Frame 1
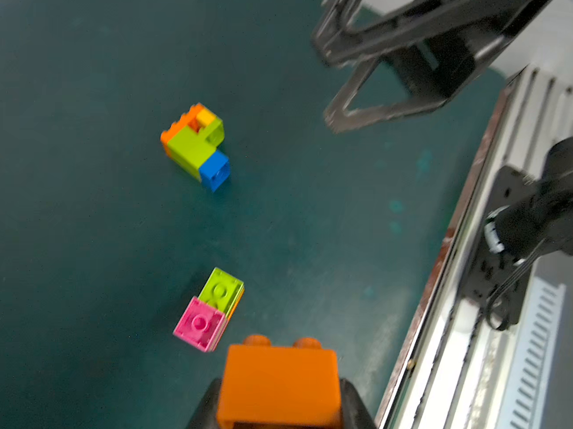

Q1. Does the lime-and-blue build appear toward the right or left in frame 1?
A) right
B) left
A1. B)

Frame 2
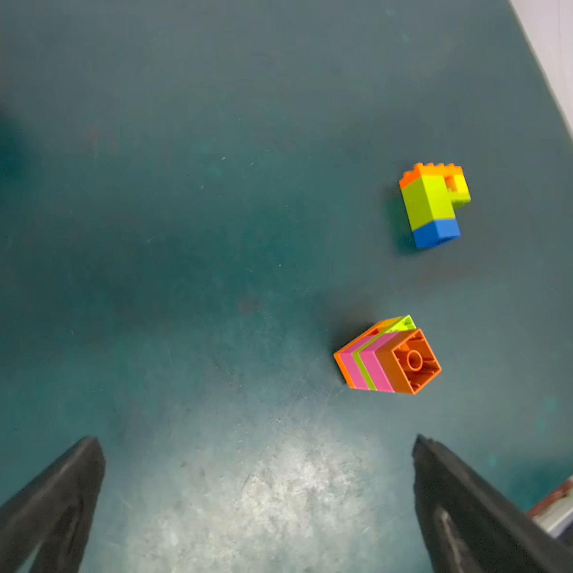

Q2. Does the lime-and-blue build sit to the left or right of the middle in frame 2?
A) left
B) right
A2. B)

